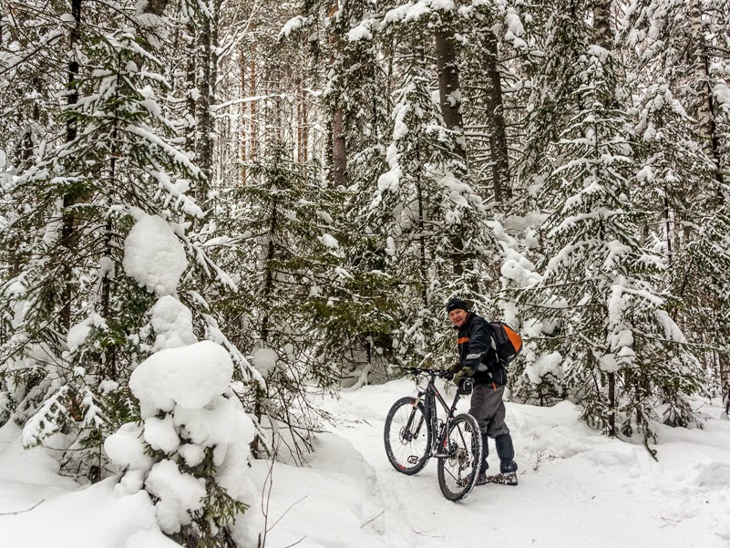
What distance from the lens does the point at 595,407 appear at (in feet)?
24.0

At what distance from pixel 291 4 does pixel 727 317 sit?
20.5 m

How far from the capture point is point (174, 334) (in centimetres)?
374

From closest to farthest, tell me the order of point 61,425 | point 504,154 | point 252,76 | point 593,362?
point 61,425
point 593,362
point 504,154
point 252,76

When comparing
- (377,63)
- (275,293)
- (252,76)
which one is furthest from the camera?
(252,76)

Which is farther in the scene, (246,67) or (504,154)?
(246,67)

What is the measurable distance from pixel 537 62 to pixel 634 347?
803cm

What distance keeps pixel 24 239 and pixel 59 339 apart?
98cm

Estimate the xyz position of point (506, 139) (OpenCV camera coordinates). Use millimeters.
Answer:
(3856, -3667, 12843)

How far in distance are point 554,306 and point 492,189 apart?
6018 millimetres

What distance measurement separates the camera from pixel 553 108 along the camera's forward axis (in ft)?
33.5

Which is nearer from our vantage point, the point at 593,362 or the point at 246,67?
the point at 593,362

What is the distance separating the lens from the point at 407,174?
1019 centimetres

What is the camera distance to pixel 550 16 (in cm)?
1115

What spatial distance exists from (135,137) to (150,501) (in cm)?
309

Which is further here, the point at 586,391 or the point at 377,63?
the point at 377,63

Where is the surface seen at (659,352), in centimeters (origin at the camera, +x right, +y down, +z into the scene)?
(453, 121, 729)

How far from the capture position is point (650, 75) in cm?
1405

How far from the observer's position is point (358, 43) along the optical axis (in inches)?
502

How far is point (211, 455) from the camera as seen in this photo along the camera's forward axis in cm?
290

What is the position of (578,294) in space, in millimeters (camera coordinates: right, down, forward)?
(3574, 336, 7912)

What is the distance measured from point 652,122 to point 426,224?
544 cm

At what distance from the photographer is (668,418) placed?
25.6 feet
